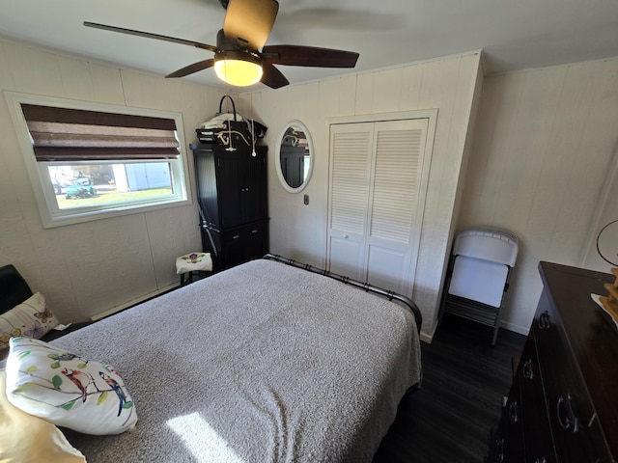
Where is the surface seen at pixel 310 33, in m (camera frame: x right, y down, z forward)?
(0.01, -1.23, 1.59)

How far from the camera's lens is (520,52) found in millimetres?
1756

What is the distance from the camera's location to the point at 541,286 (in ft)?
7.64

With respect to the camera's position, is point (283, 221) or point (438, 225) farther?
point (283, 221)

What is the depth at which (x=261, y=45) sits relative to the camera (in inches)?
50.1

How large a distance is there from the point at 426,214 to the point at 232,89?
267cm

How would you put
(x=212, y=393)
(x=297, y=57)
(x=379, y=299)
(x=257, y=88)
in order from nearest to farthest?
1. (x=212, y=393)
2. (x=297, y=57)
3. (x=379, y=299)
4. (x=257, y=88)

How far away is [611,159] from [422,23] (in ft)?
6.00

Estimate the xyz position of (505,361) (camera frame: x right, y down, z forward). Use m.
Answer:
(1.68, 1.11, 2.18)

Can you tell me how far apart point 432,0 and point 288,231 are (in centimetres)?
250

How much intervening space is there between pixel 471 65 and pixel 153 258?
135 inches

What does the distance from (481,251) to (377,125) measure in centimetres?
149

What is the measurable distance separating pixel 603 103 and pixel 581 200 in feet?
2.36

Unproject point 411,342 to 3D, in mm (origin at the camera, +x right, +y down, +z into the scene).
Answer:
(624, 677, 1550)

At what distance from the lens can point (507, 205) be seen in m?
2.36

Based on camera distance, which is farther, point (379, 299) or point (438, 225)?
point (438, 225)

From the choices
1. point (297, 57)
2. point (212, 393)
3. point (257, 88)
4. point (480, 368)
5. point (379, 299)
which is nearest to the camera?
point (212, 393)

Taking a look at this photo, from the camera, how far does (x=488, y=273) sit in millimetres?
2367

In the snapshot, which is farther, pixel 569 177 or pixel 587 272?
pixel 569 177

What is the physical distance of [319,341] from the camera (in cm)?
136

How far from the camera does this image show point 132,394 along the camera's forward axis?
107 centimetres

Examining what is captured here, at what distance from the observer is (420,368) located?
167 cm

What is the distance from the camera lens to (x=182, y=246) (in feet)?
10.2
